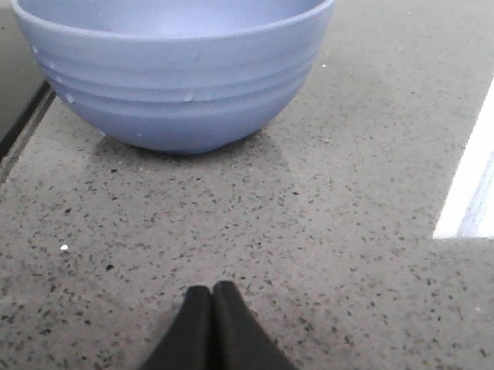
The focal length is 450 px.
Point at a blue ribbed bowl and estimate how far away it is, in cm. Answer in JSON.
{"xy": [176, 58], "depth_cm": 16.3}
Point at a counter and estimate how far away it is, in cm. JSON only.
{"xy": [194, 249], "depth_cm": 18.0}
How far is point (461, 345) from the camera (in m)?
0.15
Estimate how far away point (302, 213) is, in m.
0.20
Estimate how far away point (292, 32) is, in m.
0.17
